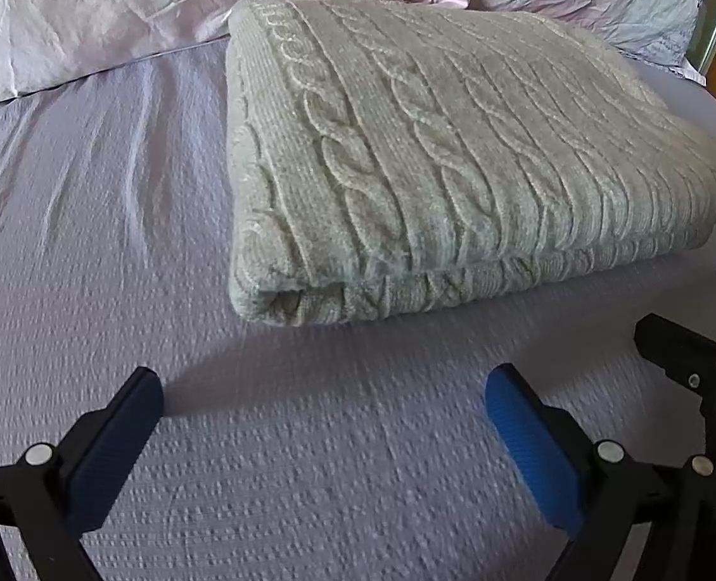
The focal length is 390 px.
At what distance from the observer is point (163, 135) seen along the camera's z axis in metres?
0.165

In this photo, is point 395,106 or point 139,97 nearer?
point 395,106

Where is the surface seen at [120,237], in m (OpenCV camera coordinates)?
(-0.094, -0.020, 0.131)

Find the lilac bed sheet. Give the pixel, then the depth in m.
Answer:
(74, 262), 0.123 m

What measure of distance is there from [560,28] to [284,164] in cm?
20.8

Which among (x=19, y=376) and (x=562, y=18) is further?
(x=562, y=18)

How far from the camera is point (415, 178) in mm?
100

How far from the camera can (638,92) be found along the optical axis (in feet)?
0.479

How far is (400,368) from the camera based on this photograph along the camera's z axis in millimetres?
115

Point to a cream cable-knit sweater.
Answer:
[454, 168]

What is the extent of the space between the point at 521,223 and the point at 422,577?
0.335 feet

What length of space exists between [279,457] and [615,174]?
5.56 inches

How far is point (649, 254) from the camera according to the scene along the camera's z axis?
139mm

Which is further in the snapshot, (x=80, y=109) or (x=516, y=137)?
(x=80, y=109)

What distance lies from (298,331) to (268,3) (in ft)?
0.516

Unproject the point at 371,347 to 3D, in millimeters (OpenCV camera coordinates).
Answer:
(4, 17, 118)

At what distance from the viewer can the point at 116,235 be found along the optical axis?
0.433 ft

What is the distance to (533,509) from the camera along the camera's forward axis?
94 mm

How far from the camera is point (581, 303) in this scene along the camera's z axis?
13.3 cm
